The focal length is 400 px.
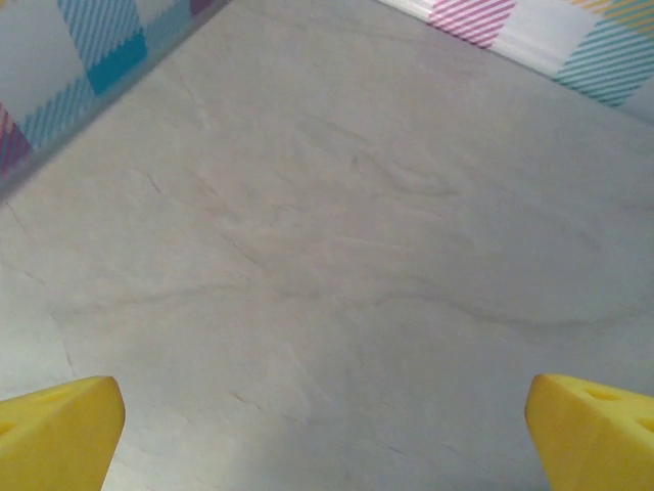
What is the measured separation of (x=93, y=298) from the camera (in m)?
0.289

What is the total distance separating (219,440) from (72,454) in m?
0.202

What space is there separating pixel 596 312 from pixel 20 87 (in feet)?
1.771

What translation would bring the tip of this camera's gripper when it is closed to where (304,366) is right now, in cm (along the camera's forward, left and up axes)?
(19.7, 1.3, -5.1)

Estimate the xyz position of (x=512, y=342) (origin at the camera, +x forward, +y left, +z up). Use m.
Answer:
(0.323, -0.155, -0.077)

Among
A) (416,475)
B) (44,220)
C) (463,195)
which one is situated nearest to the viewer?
(416,475)

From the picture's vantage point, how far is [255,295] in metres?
0.309

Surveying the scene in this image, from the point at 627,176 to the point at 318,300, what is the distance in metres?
0.378

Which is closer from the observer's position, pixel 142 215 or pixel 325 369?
pixel 325 369

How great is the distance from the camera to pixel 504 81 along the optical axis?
0.477 meters

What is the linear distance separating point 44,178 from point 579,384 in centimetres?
38.2

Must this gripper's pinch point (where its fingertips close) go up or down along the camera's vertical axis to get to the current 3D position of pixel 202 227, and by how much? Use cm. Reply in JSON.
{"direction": "up", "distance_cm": 5.1}

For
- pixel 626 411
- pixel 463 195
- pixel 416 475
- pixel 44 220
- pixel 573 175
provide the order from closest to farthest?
pixel 626 411, pixel 416 475, pixel 44 220, pixel 463 195, pixel 573 175

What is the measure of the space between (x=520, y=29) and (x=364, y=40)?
0.615 ft

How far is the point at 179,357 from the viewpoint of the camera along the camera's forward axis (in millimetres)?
279

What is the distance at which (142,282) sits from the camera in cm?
29.9

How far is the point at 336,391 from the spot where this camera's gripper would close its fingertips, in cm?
20.4

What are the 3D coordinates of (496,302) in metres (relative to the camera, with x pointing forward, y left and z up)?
(0.338, -0.148, -0.047)

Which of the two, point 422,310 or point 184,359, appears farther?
point 422,310

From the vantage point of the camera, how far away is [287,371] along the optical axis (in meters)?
0.286

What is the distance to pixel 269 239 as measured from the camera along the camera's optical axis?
0.332 m

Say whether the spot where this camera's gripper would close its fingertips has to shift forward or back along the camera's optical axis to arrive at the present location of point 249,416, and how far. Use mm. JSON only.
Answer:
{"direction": "forward", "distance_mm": 175}

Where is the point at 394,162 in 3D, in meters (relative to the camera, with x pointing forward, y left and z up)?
(0.393, -0.072, 0.083)

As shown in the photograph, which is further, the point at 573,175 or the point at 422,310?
the point at 573,175

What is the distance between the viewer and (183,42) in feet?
1.403

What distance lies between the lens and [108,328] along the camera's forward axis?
0.921 ft

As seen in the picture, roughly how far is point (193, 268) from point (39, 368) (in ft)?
0.389
